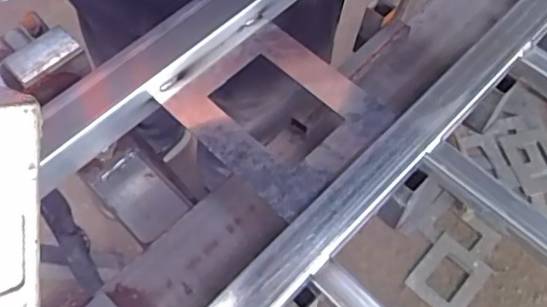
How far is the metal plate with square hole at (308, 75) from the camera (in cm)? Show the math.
Edge pixels: (202, 71), (321, 192)
Real span ≈ 13.1 cm
Apparent span = √((321 − 202)² + (192 − 71)²) = 170 px
Focal length ≈ 560 px
Depth = focal length × real span / apparent span = 560 × 13.1 / 170 = 43.2 cm
